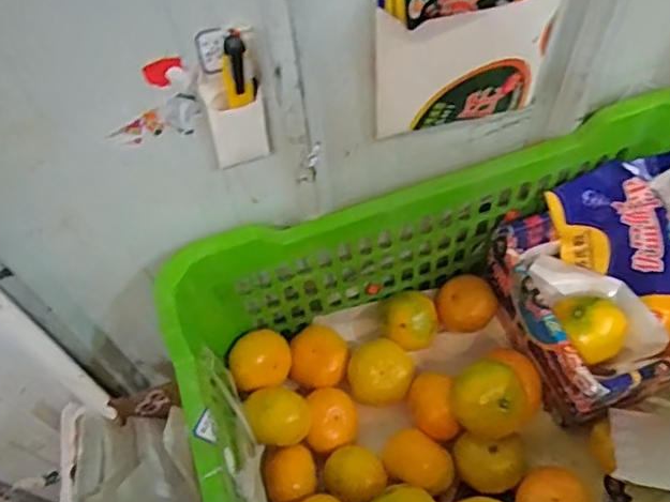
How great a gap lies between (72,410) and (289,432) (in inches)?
7.00

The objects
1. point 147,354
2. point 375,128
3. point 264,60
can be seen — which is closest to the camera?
point 264,60

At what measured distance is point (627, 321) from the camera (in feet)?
1.735

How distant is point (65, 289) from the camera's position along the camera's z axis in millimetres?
460

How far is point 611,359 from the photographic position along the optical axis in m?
0.526

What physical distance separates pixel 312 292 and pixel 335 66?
0.844 ft

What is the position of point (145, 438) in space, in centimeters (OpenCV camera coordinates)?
(-16.7, 16.5, 53.7)

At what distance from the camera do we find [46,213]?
0.398 m

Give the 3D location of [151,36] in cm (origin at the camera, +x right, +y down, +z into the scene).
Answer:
(-9.7, -11.4, 32.5)

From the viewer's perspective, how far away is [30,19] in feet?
0.938

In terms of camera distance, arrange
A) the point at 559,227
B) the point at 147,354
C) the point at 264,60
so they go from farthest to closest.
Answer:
the point at 147,354 > the point at 559,227 > the point at 264,60

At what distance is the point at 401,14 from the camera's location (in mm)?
363

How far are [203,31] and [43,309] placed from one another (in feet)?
0.841

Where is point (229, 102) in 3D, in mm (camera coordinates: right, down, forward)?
(-63, -89, 367)

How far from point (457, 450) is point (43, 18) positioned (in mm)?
458

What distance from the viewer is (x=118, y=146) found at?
1.234ft

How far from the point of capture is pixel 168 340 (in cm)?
44.6

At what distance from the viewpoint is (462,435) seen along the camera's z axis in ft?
1.796

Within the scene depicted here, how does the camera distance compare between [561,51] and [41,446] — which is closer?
[561,51]

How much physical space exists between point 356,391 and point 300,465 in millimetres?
85

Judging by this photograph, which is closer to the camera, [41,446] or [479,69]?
[479,69]

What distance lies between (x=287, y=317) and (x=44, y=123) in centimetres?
32.6
